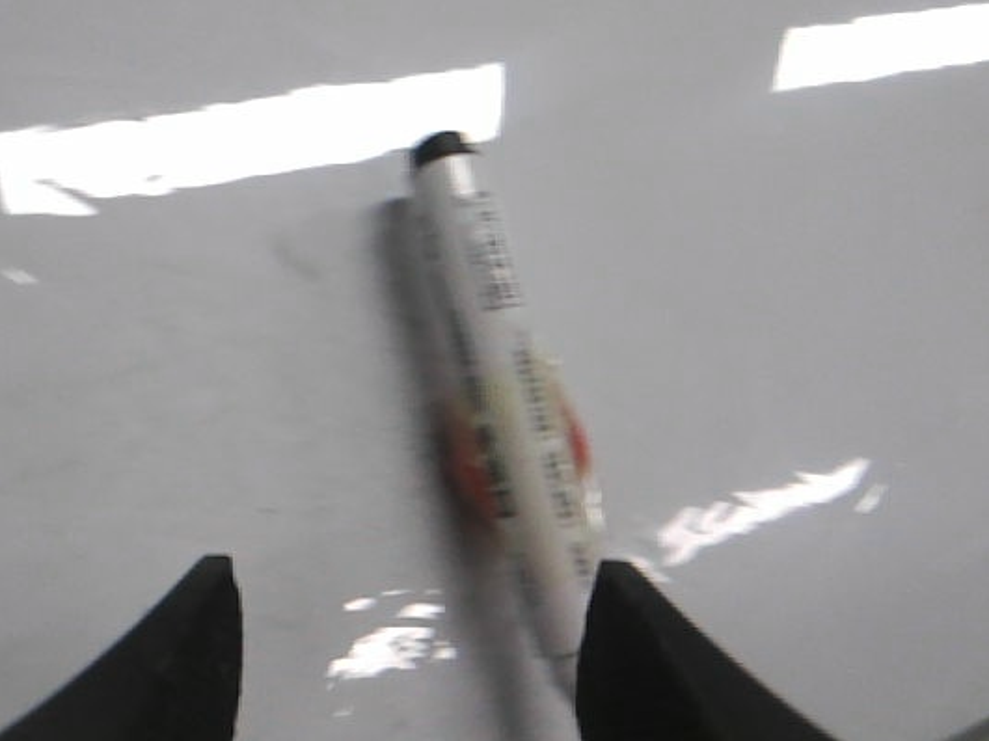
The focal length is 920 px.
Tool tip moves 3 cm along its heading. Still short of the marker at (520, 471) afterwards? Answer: Yes.
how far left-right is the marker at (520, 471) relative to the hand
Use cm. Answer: 2.0 to the right
